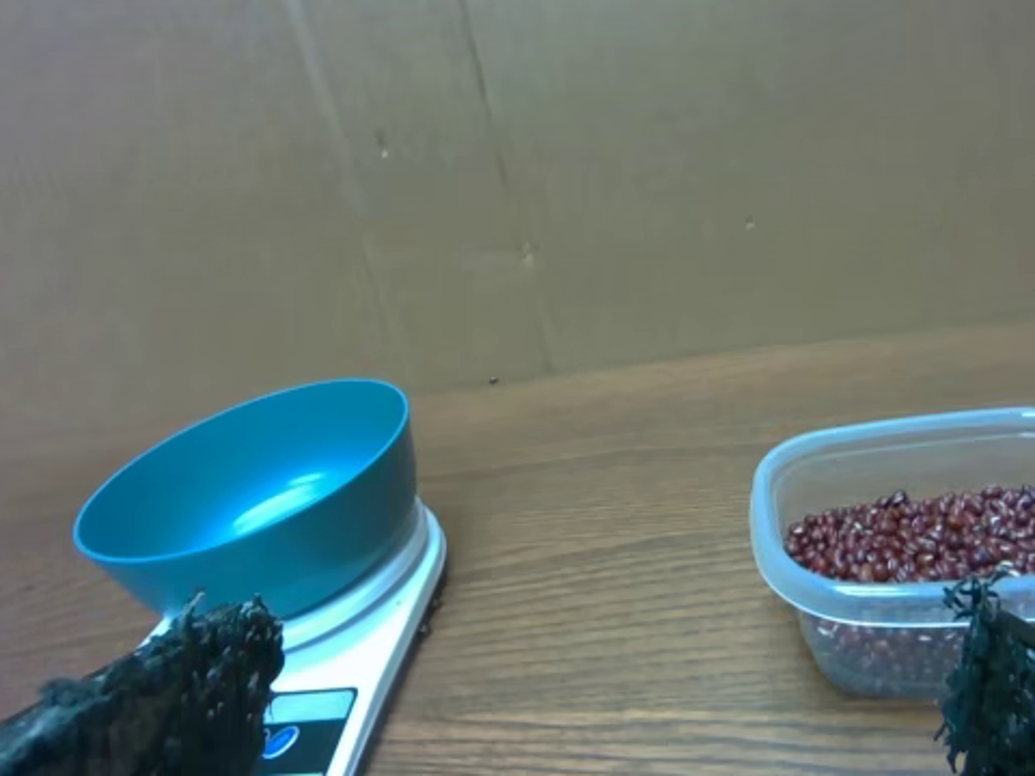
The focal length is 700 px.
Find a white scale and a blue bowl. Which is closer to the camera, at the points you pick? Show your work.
White scale: pixel (350, 639), depth ≈ 34.3 cm
Blue bowl: pixel (253, 462), depth ≈ 43.2 cm
Depths: 34.3 < 43.2
Closer to the camera: white scale
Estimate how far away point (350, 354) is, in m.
0.671
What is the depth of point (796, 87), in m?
0.523
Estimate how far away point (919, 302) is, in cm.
58.4
